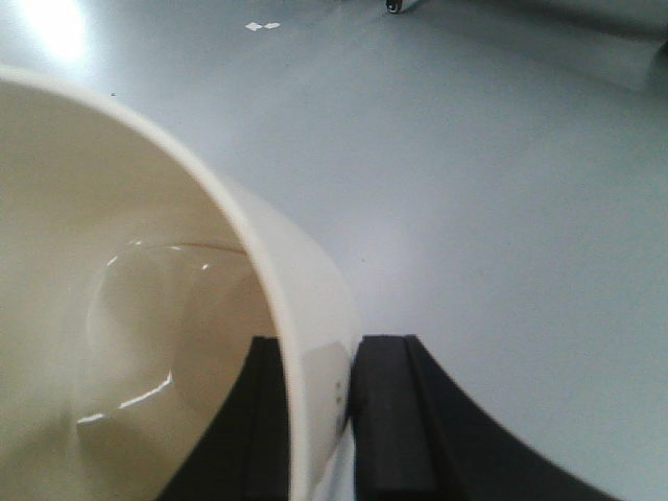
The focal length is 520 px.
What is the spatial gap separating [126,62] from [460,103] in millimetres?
1269

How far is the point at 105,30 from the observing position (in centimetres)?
218.8

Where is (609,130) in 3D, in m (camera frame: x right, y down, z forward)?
(0.814, -0.303, 1.567)

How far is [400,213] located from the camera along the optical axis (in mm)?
1405

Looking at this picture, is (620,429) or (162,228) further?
(620,429)

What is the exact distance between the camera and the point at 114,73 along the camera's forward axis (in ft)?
6.428

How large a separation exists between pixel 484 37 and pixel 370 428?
209.9cm

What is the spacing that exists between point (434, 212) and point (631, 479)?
72.7cm

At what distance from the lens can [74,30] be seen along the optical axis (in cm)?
220.6

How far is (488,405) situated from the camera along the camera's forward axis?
1.042 m

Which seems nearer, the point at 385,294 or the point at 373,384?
the point at 373,384

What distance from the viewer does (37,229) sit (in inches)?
5.81

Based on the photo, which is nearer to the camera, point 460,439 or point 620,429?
point 460,439

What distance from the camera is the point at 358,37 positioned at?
202.2 cm

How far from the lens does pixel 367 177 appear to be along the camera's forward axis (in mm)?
1504

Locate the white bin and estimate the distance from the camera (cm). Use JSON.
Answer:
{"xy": [126, 314], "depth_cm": 16.8}

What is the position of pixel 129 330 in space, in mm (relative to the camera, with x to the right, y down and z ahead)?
(-67, 32, 169)

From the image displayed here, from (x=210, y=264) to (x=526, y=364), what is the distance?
1063 millimetres
